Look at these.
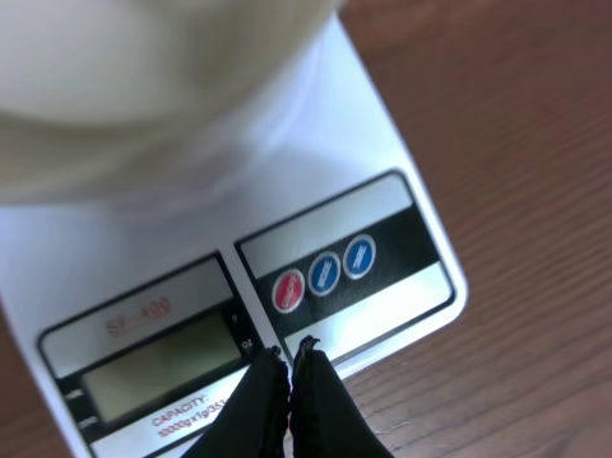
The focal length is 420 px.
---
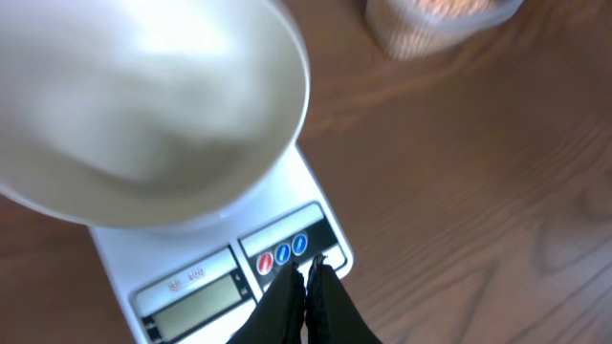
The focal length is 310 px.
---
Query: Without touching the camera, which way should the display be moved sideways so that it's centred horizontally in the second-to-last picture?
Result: right
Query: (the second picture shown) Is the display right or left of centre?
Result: left
